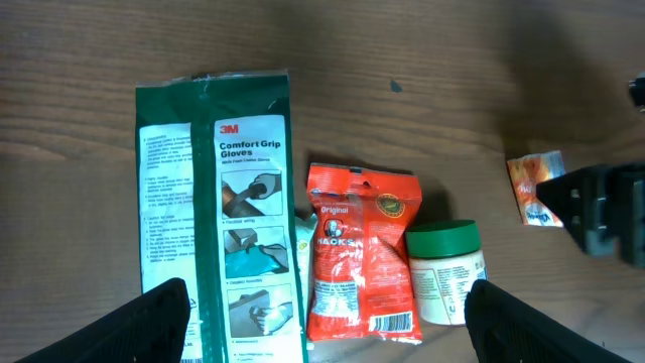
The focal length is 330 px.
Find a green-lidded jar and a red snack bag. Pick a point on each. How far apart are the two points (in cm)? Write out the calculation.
Green-lidded jar: pixel (444, 243), depth ≈ 28.3 cm
Red snack bag: pixel (366, 201), depth ≈ 30.2 cm
Gap across the image ≈ 7.5 cm
Depth gap = 30.2 − 28.3 = 1.9 cm
Distance = √(gap across the image² + depth gap²) = √(7.5² + 1.9²) = 7.7 cm
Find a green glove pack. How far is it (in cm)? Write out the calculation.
Pixel: (218, 240)
Opposite edges: (140, 227), (293, 216)
Size in the image = √((293 − 140)² + (227 − 216)²) = 153 px
Real size ≈ 13.0 cm
Distance from the camera = focal length × real size ÷ size in the image = 330 × 13.0 ÷ 153 = 28.0 cm
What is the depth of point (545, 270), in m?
0.373
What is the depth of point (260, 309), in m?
0.262
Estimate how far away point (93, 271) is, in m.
0.277
